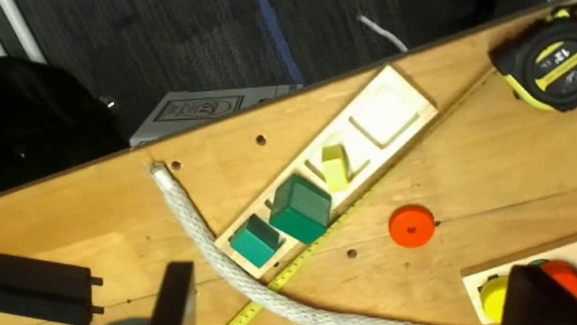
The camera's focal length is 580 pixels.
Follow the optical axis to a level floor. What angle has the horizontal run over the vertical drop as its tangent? 24°
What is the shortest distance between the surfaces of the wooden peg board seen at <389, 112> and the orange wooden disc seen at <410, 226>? 3.4 cm
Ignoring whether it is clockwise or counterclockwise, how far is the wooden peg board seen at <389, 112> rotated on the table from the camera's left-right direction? 48°
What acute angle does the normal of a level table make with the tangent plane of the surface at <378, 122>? 83°
